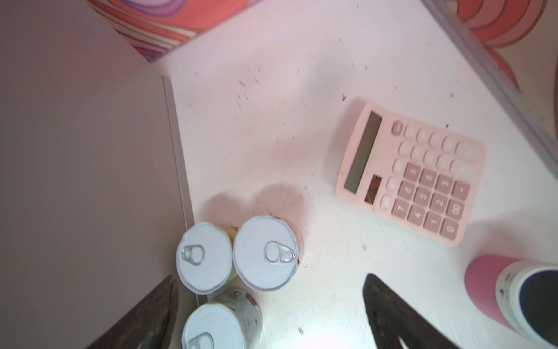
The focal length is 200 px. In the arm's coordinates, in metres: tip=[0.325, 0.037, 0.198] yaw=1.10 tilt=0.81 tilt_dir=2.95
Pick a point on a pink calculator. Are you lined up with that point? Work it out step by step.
Pink calculator: at (410, 171)
Going straight down, the gripper lands at: (298, 260)
Offset right in the image: about 0.131 m
Offset up in the image: about 0.090 m
Image right, in the arm's axes = (cos(yaw), sin(yaw)) = (cos(1.10), sin(1.10)) = (0.454, 0.891)
Image up, in the arm's axes = (-sin(yaw), cos(yaw)) = (-0.891, 0.454)
Move = offset right * image right + offset up * image up = 0.131 * (0.454, 0.891) + 0.090 * (-0.891, 0.454) = (-0.021, 0.158) m
New position = tip + move = (0.325, 0.037) + (-0.021, 0.158) = (0.304, 0.195) m
Length of the move = sqrt((-0.021)^2 + 0.158^2) = 0.159 m
Lined up (within 0.02 m)? 0.159 >= 0.02, so no
